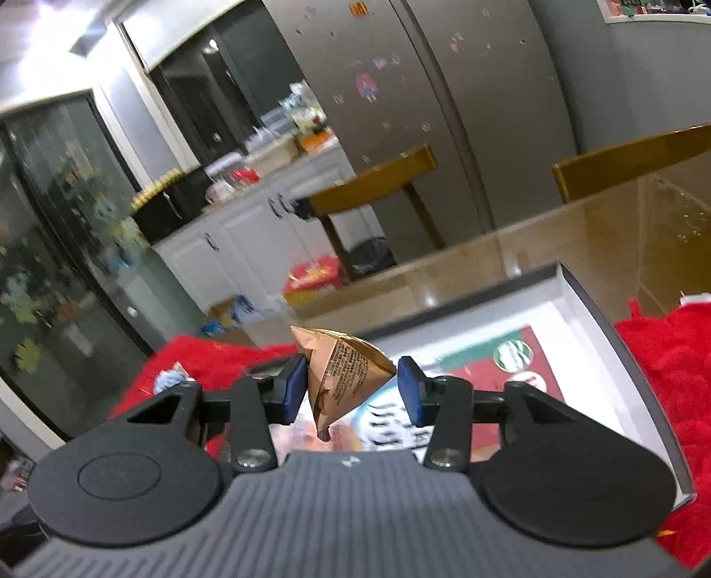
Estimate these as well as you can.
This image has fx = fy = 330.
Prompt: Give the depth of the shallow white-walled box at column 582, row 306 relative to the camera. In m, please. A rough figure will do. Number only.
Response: 0.21

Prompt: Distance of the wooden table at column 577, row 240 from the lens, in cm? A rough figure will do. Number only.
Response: 32

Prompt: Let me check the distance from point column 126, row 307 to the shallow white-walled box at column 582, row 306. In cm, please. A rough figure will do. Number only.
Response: 214

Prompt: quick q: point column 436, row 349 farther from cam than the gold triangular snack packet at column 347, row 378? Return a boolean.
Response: True

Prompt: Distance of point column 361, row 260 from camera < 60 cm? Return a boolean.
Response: False

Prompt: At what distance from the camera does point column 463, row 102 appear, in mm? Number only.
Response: 1025

